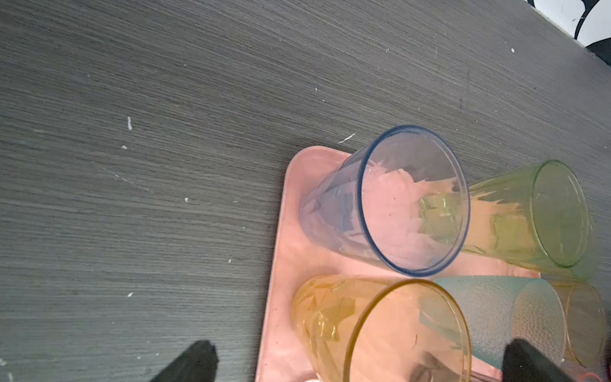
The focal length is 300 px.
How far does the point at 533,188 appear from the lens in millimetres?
204

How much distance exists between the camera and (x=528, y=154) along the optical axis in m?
0.422

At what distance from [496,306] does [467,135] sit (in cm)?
23.2

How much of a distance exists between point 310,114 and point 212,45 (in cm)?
10.3

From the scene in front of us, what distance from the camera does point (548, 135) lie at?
44.9cm

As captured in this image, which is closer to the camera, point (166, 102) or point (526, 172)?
point (526, 172)

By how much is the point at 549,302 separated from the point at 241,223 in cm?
27.9

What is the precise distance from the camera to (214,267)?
0.867 ft

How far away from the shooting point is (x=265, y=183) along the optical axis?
0.285m

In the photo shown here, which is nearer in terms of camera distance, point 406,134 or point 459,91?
point 406,134

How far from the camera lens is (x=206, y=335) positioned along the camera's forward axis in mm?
256

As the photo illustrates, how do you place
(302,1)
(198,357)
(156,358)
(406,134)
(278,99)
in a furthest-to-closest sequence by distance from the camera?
(302,1)
(278,99)
(156,358)
(406,134)
(198,357)

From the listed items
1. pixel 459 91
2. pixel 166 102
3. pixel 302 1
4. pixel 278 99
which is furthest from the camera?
pixel 459 91

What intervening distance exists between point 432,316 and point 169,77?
26.5 centimetres

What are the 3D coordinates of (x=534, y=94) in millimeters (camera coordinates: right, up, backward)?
(386, 152, -446)

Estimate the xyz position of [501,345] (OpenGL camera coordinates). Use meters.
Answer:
(0.157, -0.116, -0.218)

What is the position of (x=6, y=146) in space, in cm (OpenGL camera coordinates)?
(-19.1, 2.7, -23.5)

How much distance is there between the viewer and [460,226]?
17.8 cm

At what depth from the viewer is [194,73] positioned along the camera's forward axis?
0.277 metres

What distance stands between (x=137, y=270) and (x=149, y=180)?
63 mm

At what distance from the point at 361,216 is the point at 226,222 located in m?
0.151

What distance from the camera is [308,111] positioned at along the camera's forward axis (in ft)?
1.010

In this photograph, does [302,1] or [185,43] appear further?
[302,1]
